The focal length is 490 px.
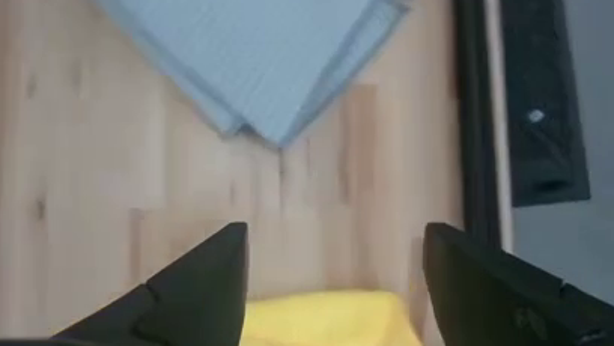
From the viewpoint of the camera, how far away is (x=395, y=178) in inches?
14.57

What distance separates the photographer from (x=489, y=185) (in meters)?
0.38

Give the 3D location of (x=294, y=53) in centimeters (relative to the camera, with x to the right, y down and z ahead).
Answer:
(-1.0, -8.7, 35.2)

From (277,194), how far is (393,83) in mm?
126

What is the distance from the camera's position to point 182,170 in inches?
12.65

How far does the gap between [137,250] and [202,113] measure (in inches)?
3.88

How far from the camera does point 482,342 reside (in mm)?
82

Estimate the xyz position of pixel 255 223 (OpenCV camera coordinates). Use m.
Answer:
(-0.036, 0.034, 0.334)

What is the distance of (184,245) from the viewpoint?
31.8 cm

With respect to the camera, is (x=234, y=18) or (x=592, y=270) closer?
(x=234, y=18)

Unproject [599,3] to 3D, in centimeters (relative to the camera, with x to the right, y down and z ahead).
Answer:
(95.4, -55.4, 159.6)

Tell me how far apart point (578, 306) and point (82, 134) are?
299mm

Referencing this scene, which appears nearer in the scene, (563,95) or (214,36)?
(214,36)

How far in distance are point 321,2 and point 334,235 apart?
0.567 feet

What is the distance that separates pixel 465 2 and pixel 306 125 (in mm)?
167

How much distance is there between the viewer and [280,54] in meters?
0.35

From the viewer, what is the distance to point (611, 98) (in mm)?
1571

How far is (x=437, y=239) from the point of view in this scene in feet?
0.33

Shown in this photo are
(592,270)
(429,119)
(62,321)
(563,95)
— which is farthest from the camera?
(592,270)

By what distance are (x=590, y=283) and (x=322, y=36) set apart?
4.778 ft

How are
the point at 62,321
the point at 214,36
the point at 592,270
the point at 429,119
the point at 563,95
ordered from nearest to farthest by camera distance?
1. the point at 62,321
2. the point at 214,36
3. the point at 429,119
4. the point at 563,95
5. the point at 592,270

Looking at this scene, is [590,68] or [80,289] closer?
[80,289]

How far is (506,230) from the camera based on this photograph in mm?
376
